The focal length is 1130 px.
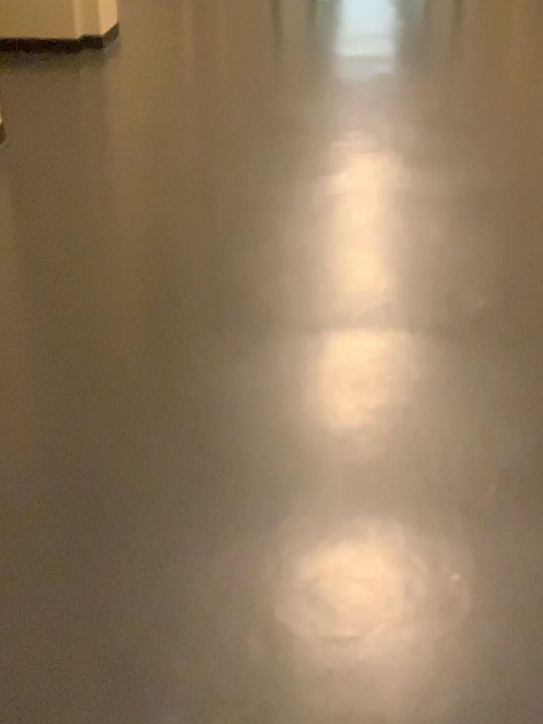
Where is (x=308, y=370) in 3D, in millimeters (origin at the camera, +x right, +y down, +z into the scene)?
(102, 23, 3097)

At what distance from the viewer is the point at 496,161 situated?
4761 mm

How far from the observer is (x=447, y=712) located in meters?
1.95

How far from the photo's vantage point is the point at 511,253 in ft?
12.6

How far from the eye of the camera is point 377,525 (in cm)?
245

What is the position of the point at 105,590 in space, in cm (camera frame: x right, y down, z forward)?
(-33, 45, 227)

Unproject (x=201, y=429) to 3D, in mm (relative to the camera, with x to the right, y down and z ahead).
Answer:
(-173, 166, 2824)

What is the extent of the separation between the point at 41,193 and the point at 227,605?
2.69 m

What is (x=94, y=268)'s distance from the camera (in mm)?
3794

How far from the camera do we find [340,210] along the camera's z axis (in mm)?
4265

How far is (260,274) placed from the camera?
12.2 ft

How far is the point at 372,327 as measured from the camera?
3334mm

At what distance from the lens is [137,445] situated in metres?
2.76
